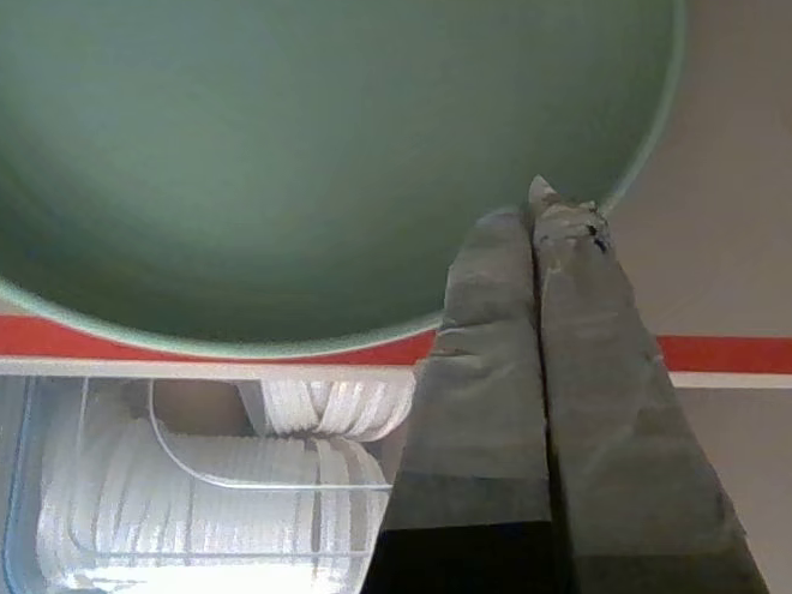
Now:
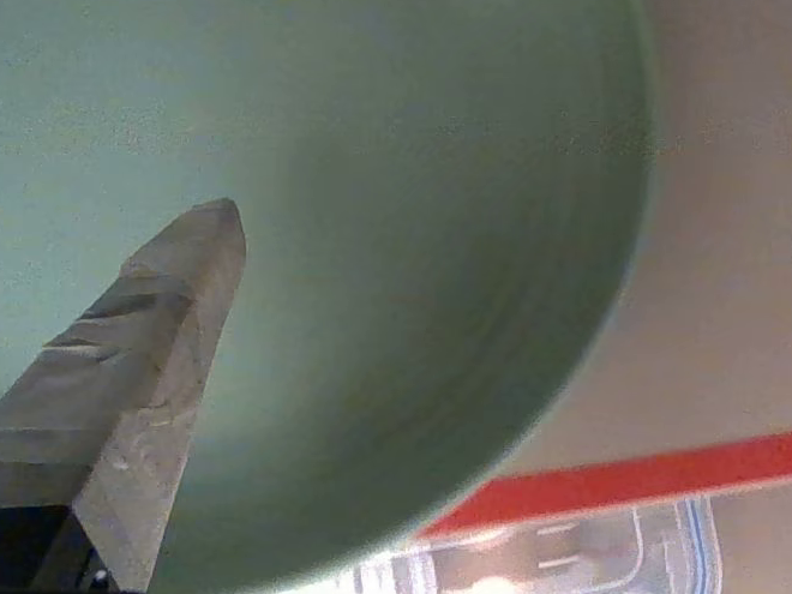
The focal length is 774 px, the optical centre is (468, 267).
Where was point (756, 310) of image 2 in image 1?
[736, 240]
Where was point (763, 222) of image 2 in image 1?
[751, 173]
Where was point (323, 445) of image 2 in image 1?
[361, 270]
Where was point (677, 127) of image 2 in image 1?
[690, 85]
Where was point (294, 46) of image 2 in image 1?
out of view
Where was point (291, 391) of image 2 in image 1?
[338, 226]
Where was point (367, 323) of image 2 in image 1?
[411, 184]
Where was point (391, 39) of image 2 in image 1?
out of view
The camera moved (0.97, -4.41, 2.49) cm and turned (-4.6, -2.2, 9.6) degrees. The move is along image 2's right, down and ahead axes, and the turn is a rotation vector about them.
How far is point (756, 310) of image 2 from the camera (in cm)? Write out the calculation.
Match in image 1: (736, 240)
Lens distortion: small
Without the rotation = (736, 240) rotated by (4.6, 2.2, -9.6) degrees = (758, 129)
Parallax in y = 129 - 310 = -181 px
Pixels from centre = 129 - 267 = -138 px
Depth = (focal length · move down - pixels from centre · move ahead) / parallax = (774 · (-4.41) - (-138) · 2.49) / (-181) = (-3413.34 - (-343.62)) / (-181) = -3069.72 / (-181) = 17.0 cm
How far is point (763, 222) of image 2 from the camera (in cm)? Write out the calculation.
Match in image 1: (751, 173)
Lens distortion: small
Without the rotation = (751, 173) rotated by (4.6, 2.2, -9.6) degrees = (764, 57)
Parallax in y = 57 - 222 = -165 px
Pixels from centre = 57 - 267 = -210 px
Depth = (focal length · move down - pixels from centre · move ahead) / parallax = (774 · (-4.41) - (-210) · 2.49) / (-165) = (-3413.34 - (-522.9)) / (-165) = -2890.44 / (-165) = 17.5 cm
